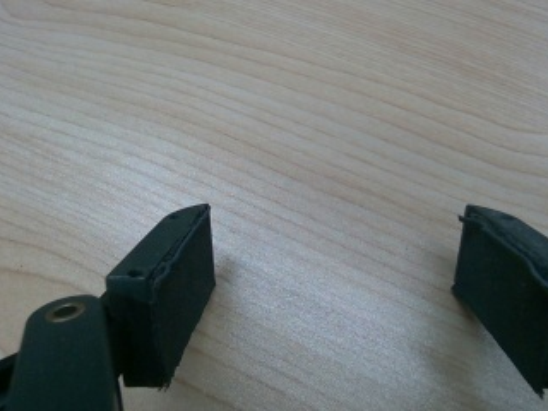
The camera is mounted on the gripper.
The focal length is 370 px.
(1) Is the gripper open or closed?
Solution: The gripper is open.
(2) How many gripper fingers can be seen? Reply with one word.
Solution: Two
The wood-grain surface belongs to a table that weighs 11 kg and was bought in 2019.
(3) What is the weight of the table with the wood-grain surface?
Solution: 11 kg
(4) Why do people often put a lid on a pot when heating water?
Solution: A lid keeps heat in, so the water boils sooner.
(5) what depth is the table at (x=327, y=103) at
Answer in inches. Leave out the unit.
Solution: 5.3
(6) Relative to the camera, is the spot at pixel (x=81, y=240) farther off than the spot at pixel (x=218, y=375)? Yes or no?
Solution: Yes.
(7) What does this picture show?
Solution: Two dark gripper fingers sit on either side of a bare, light-coloured surface with a wood grain pattern.
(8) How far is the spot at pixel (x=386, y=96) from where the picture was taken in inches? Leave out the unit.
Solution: 5.4
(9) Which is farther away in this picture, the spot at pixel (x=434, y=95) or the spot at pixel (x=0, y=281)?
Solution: spot at pixel (x=434, y=95)
